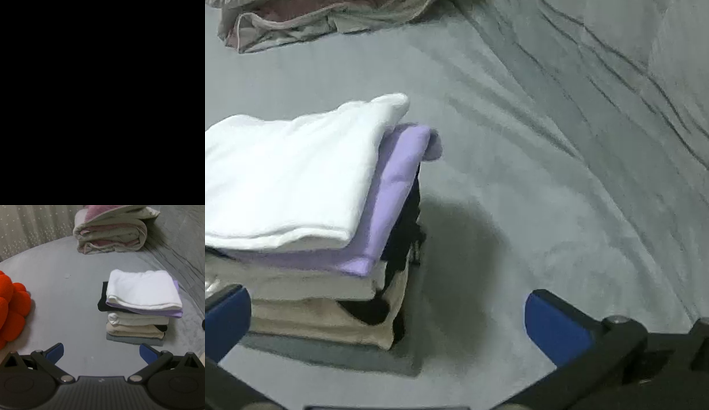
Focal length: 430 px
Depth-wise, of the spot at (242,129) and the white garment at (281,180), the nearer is the white garment at (281,180).
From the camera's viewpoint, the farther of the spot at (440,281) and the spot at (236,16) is the spot at (236,16).
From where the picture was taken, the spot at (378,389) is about 14.0 inches away.
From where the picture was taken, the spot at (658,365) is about 3.1 inches away.
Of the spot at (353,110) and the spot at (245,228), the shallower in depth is the spot at (245,228).
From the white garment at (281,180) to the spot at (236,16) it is 25.1 inches.
